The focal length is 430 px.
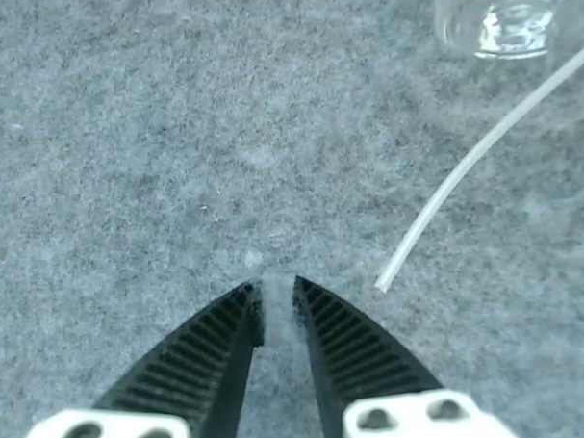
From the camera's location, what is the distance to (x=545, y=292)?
0.115m

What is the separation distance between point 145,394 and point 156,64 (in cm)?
12.5

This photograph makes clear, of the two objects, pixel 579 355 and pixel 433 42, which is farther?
pixel 433 42

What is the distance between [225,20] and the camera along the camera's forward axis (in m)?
0.157

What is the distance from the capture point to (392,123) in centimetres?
13.3

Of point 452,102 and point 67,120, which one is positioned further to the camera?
point 67,120

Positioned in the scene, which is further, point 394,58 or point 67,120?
point 67,120

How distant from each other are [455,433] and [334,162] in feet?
0.283

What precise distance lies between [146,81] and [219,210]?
60 mm

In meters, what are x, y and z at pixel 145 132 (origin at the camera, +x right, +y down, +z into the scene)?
(-0.055, -0.033, 0.164)

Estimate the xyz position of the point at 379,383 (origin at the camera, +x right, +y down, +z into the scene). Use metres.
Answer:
(0.017, 0.033, 0.086)

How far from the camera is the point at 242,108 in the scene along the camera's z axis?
15.1 cm

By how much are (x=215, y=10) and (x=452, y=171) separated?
102 millimetres

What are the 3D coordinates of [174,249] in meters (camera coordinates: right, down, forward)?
(-0.042, 0.011, 0.154)

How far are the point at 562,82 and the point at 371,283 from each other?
76 millimetres

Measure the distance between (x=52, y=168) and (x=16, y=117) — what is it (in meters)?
0.033

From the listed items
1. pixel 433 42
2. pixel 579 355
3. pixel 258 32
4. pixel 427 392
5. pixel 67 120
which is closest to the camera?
pixel 427 392

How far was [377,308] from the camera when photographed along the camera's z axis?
0.129 m

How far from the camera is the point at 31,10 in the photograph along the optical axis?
7.53 inches

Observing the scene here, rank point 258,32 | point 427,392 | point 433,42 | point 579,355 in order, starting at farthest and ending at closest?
1. point 258,32
2. point 433,42
3. point 579,355
4. point 427,392

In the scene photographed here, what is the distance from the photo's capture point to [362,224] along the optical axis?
133 mm

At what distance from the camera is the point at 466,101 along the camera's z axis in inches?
4.99

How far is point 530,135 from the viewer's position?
0.395 ft
